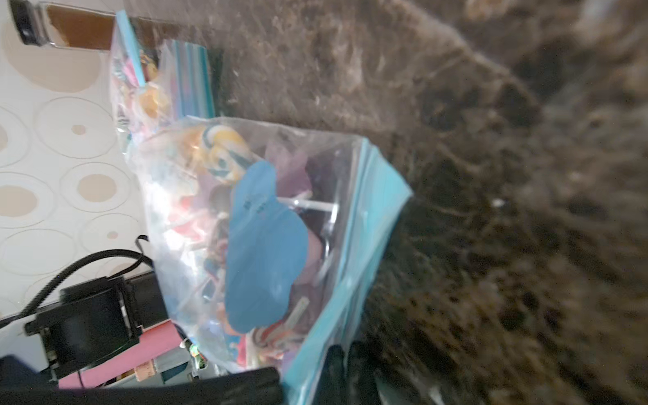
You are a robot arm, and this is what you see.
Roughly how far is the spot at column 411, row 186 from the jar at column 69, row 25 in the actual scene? 0.446 metres
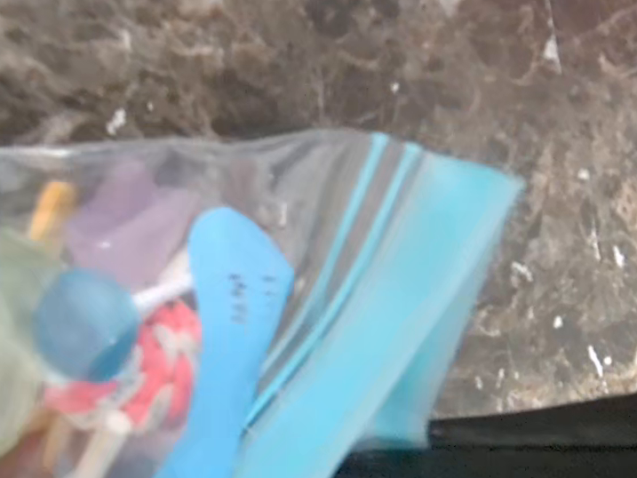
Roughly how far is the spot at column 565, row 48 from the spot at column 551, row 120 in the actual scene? 0.017 metres
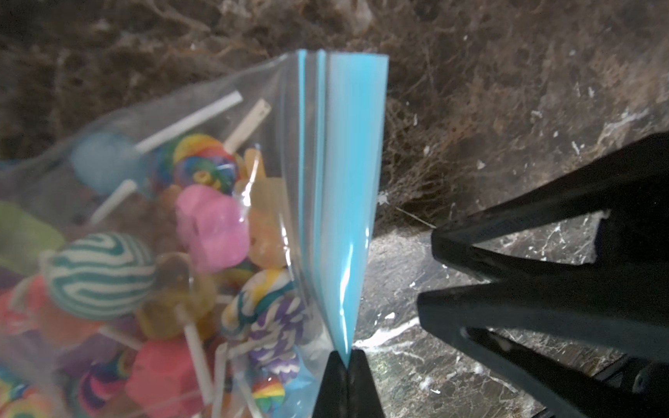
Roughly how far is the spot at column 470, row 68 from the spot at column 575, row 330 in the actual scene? 0.100 metres
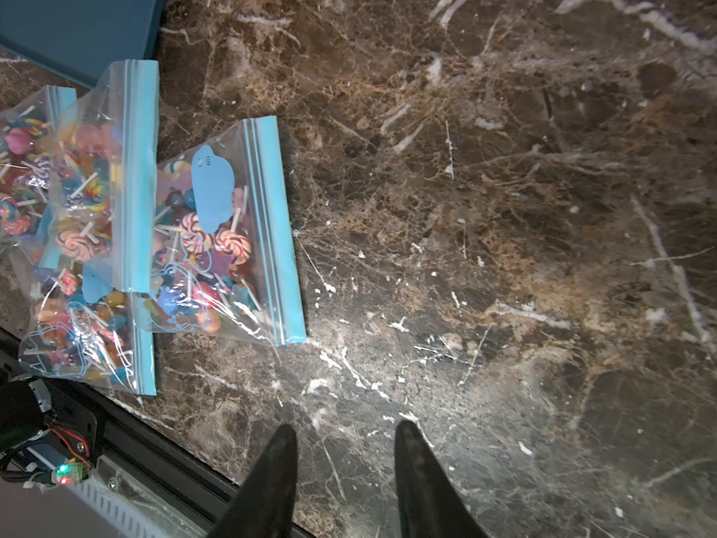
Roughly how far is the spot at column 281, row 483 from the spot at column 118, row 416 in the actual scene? 0.342 metres
